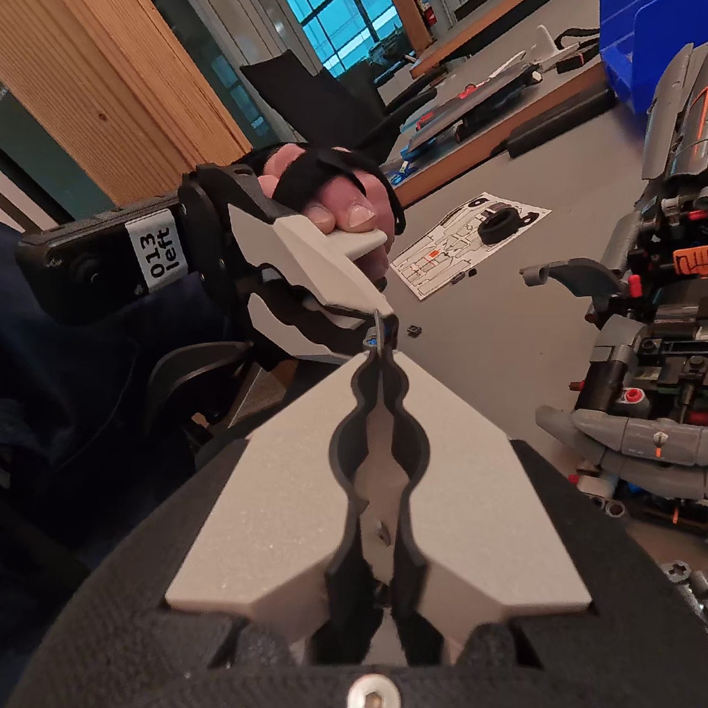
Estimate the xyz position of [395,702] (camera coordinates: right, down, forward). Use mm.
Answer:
(5, 40, 47)

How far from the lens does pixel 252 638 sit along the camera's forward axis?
0.056 m

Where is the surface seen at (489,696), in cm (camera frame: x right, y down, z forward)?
(1.5, 3.9, 4.5)

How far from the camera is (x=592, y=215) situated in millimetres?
382

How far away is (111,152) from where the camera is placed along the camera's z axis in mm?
686

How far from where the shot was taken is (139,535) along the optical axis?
0.073 m

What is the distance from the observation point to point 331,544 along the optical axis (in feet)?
0.227

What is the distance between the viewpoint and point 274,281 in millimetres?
239

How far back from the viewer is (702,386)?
0.542ft

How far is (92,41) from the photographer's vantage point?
60.9 cm

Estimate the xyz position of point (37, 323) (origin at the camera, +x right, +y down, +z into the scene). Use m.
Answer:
(-0.237, -0.019, 0.355)

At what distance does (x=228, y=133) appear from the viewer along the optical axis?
75.2 cm
